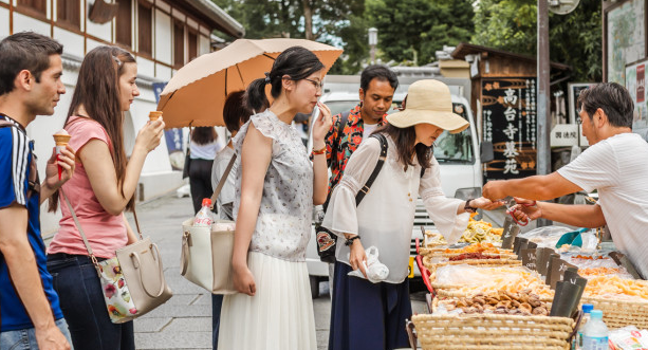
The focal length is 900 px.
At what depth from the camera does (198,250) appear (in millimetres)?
3604

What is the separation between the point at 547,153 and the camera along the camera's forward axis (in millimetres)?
12134

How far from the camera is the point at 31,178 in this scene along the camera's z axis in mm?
2793

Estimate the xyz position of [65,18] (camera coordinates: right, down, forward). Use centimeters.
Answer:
(-509, -307, 1786)

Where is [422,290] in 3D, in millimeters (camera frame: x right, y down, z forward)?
(866, 1015, 7887)

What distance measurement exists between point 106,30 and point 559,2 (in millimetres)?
11214

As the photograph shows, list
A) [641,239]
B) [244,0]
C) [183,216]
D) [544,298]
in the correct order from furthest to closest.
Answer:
[244,0] → [183,216] → [641,239] → [544,298]

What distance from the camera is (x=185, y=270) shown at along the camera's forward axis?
12.2 feet

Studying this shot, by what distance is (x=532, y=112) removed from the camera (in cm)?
1834

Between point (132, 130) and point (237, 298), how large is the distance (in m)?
19.1

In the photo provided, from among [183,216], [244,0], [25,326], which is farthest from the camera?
[244,0]

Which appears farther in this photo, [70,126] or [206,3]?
[206,3]

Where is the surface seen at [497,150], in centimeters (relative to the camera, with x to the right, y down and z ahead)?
(345, -48, 1786)

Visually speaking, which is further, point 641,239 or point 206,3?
point 206,3

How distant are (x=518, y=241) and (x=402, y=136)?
3.19 ft

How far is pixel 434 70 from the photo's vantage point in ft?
77.8

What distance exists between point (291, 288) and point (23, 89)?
137 cm

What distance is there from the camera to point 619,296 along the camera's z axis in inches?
134

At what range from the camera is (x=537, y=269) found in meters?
3.96

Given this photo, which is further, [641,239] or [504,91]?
[504,91]

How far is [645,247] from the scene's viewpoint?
12.8 feet

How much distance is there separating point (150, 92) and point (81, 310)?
1937 cm

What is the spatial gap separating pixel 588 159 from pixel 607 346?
115cm
